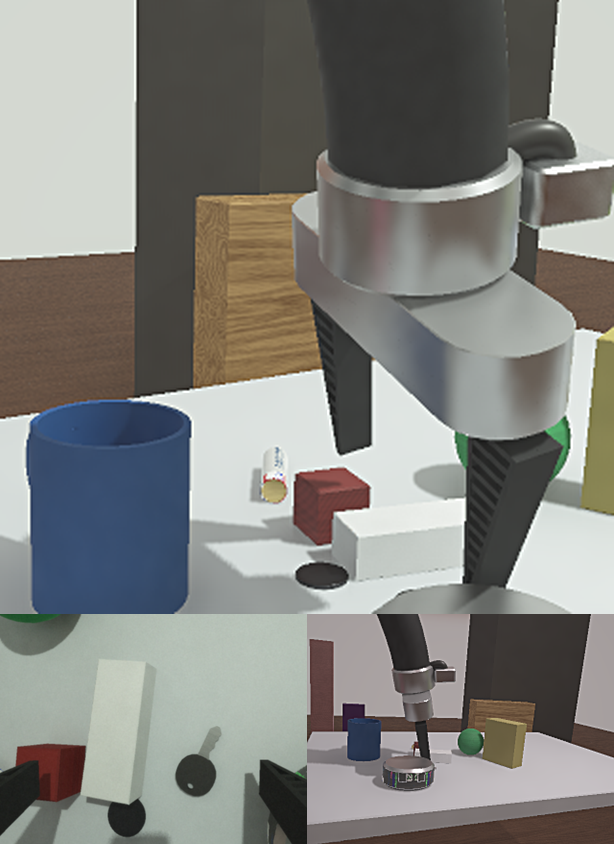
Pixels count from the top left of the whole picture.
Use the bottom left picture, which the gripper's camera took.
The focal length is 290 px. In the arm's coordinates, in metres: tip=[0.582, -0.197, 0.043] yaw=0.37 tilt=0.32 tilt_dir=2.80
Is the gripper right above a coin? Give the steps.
Coin: pixel (127, 817)
Spot straight below the gripper: (168, 766)
Offset right in the picture ~ -0.025 m
Offset up in the picture ~ -0.030 m
Picture right, in the arm's axes = (cos(yaw), sin(yaw)) = (cos(0.37), sin(0.37)) = (0.932, 0.362)
Picture up, in the arm's axes = (-sin(yaw), cos(yaw)) = (-0.362, 0.932)
Move = offset right * picture right + offset up * picture up = -0.025 * (0.932, 0.362) + (-0.030) * (-0.362, 0.932) = (-0.012, -0.037) m
Goal = tip + move = (0.582, -0.197) + (-0.012, -0.037) = (0.570, -0.234) m
Length of the move = sqrt((-0.012)**2 + (-0.037)**2) = 0.039 m
Lined up (within 0.02 m)? 0.039 >= 0.02, so no
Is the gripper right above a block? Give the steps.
Block: pixel (119, 730)
Spot straight below the gripper: (168, 766)
Offset right in the picture ~ -0.023 m
Offset up in the picture ~ 0.022 m
Picture right, in the arm's axes = (cos(yaw), sin(yaw)) = (cos(0.37), sin(0.37)) = (0.932, 0.362)
Picture up, in the arm's axes = (-sin(yaw), cos(yaw)) = (-0.362, 0.932)
Move = offset right * picture right + offset up * picture up = -0.023 * (0.932, 0.362) + 0.022 * (-0.362, 0.932) = (-0.029, 0.012) m
Goal = tip + move = (0.582, -0.197) + (-0.029, 0.012) = (0.553, -0.185) m
Length of the move = sqrt((-0.029)**2 + 0.012**2) = 0.031 m
Lined up (within 0.02 m)? 0.031 >= 0.02, so no
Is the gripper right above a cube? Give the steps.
Cube: pixel (55, 768)
Spot straight below the gripper: (168, 766)
Offset right in the picture ~ -0.056 m
Offset up in the picture ~ 0.001 m
Picture right, in the arm's axes = (cos(yaw), sin(yaw)) = (cos(0.37), sin(0.37)) = (0.932, 0.362)
Picture up, in the arm's axes = (-sin(yaw), cos(yaw)) = (-0.362, 0.932)
Move = offset right * picture right + offset up * picture up = -0.056 * (0.932, 0.362) + 0.001 * (-0.362, 0.932) = (-0.053, -0.019) m
Goal = tip + move = (0.582, -0.197) + (-0.053, -0.019) = (0.529, -0.216) m
Length of the move = sqrt((-0.053)**2 + (-0.019)**2) = 0.056 m
Lined up (within 0.02 m)? 0.056 >= 0.02, so no
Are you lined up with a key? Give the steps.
Key: pixel (198, 768)
Spot straight below the gripper: (168, 766)
Offset right in the picture ~ 0.018 m
Offset up in the picture ~ 0.000 m
Picture right, in the arm's axes = (cos(yaw), sin(yaw)) = (cos(0.37), sin(0.37)) = (0.932, 0.362)
Picture up, in the arm's axes = (-sin(yaw), cos(yaw)) = (-0.362, 0.932)
Move = offset right * picture right + offset up * picture up = 0.018 * (0.932, 0.362) + 0.000 * (-0.362, 0.932) = (0.017, 0.007) m
Goal = tip + move = (0.582, -0.197) + (0.017, 0.007) = (0.599, -0.190) m
Length of the move = sqrt(0.017**2 + 0.007**2) = 0.018 m
Lined up (within 0.02 m)? 0.018 < 0.02, so yes
